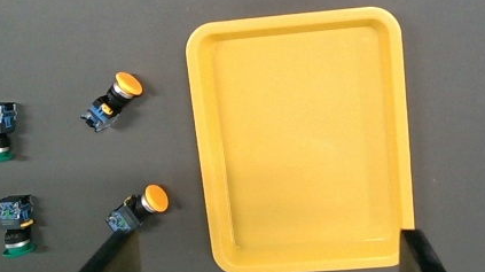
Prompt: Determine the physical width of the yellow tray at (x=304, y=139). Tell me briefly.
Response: Looks like 0.266 m.

